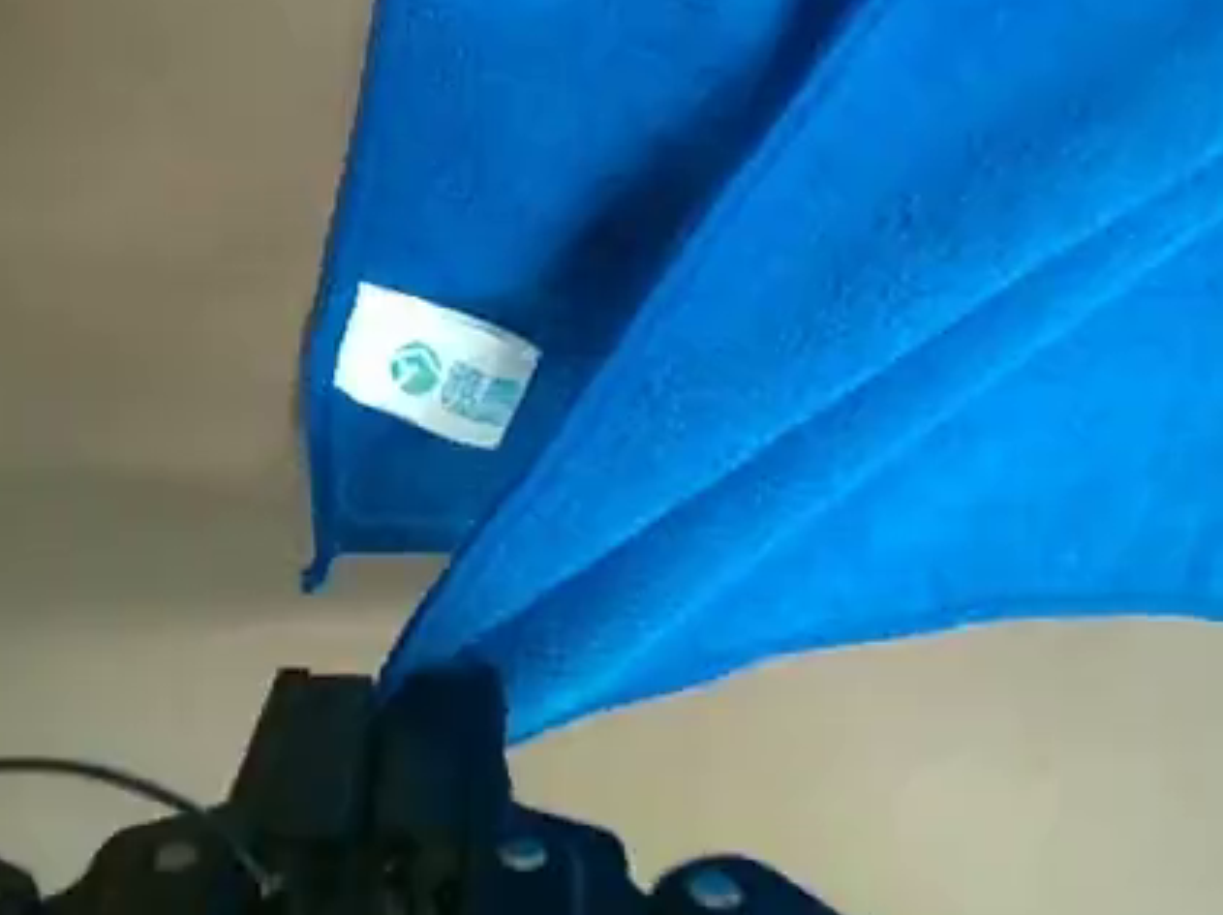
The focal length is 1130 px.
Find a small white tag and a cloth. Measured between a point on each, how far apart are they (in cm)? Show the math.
Small white tag: pixel (434, 367), depth ~ 19.8 cm
Cloth: pixel (872, 62), depth ~ 19.4 cm
Offset across the image ~ 9.3 cm
Depth offset = 19.8 - 19.4 = 0.4 cm
Distance = sqrt(offset across the image**2 + depth offset**2) = sqrt(9.3**2 + 0.4**2) = 9.3 cm
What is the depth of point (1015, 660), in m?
0.282
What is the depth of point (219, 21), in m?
0.170
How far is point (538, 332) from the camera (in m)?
0.200
